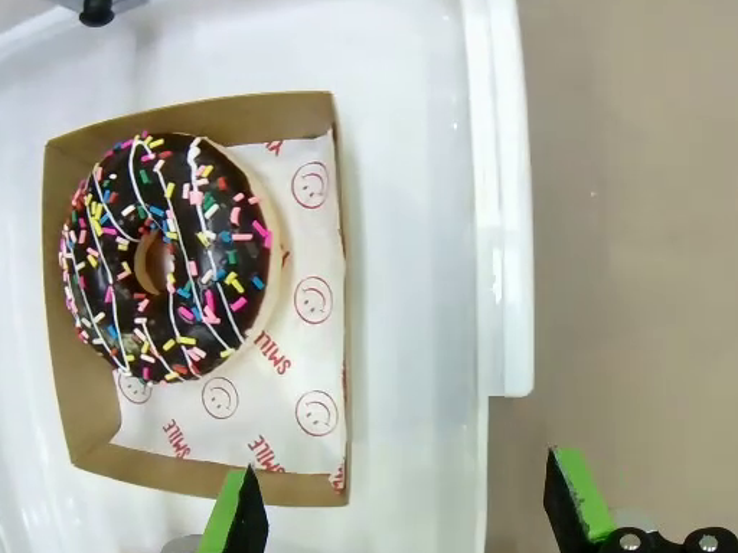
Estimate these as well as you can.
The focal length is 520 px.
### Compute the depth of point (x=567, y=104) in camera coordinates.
I'd estimate 7.2 in.

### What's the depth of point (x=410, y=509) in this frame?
It's 7.9 in away.

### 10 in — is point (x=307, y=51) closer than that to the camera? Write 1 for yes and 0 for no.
1

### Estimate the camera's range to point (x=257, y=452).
Its depth is about 8.3 in.

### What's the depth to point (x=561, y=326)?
7.5 in.

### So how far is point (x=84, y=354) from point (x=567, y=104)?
Roughly 8.9 in.

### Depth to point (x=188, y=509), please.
About 8.7 in from the camera.

